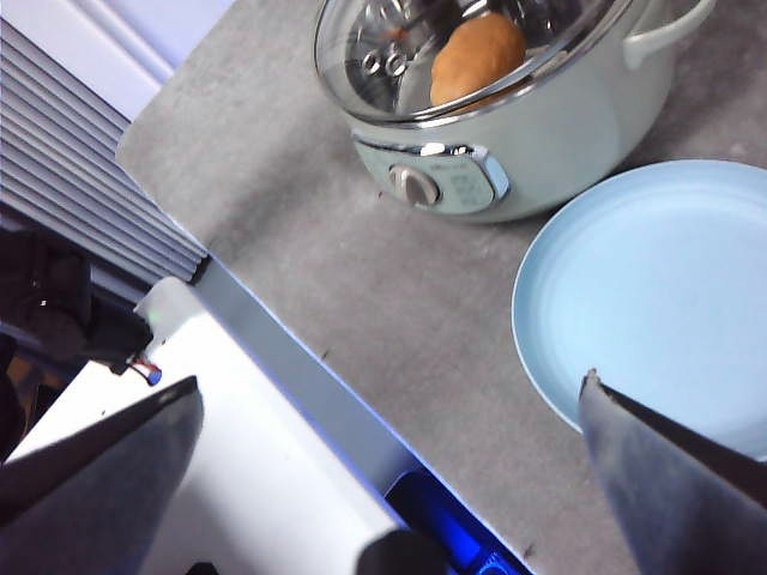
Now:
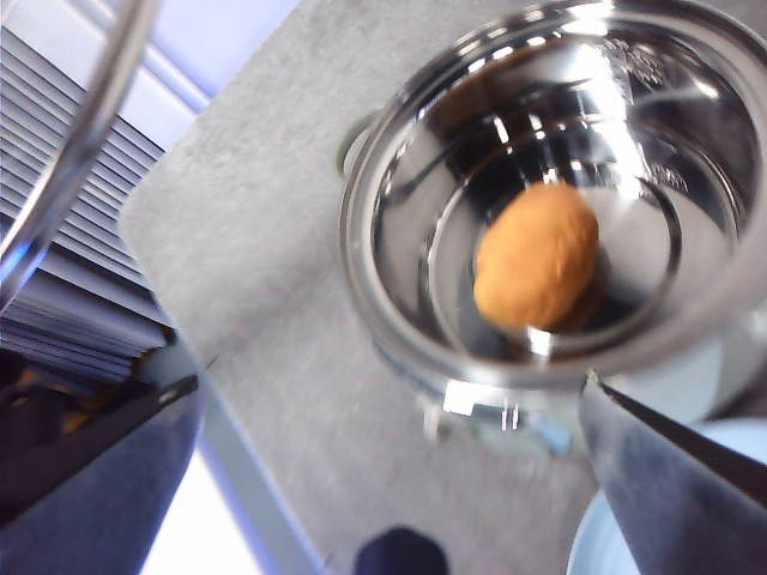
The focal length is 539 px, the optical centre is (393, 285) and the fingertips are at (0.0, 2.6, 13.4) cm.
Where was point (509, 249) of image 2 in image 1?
[456, 54]
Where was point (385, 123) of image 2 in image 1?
out of view
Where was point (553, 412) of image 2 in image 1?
[491, 146]
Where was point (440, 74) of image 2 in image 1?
out of view
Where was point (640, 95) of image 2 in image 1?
out of view
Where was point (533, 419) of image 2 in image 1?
[477, 157]
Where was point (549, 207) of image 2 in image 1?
[484, 23]
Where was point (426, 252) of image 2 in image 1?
[396, 84]
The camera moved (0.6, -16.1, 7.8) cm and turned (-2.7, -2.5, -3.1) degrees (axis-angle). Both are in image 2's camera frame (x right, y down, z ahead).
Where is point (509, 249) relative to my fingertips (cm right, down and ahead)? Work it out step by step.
Match in image 1: (456, 54)
Lens distortion: small
With the camera's turn undone = (456, 54) rotated by (2.7, 2.5, 3.1) degrees = (495, 26)
Shift in y = 26 - 249 = -223 px
Pixels from centre = 26 - 285 = -259 px
Depth = (focal length × move down - pixels from centre × move ahead) / shift = (539 × (-16.1) - (-259) × 7.8) / (-223) = (-8677.9 - (-2020.2)) / (-223) = -6657.7 / (-223) = 29.9 cm
Right of the camera = (x - centre x) × depth / focal length = (509 - 393) × 29.9 / 539 = 6.4 cm
Down from the camera = (y - centre y) × depth / focal length = (249 - 285) × 29.9 / 539 = -2.0 cm
From the fingertips = (right, down, depth) - fingertips = (6.4, -2.0, 29.9) - (0.0, 2.6, 13.4) = (6.4, -4.6, 16.5) cm
Between the fingers? no
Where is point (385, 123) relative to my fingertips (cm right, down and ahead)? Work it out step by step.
Match in image 1: out of view, so can't triangulate
Estimated depth ≈ 34.6 cm
Right of the camera = (x - centre x) × depth / focal length = (385 - 393) × 34.6 / 539 = -0.5 cm
Down from the camera = (y - centre y) × depth / focal length = (123 - 285) × 34.6 / 539 = -10.4 cm
From the fingertips = (right, down, depth) - fingertips = (-0.5, -10.4, 34.6) - (0.0, 2.6, 13.4) = (-0.5, -13.0, 21.2) cm
Between the fingers? no
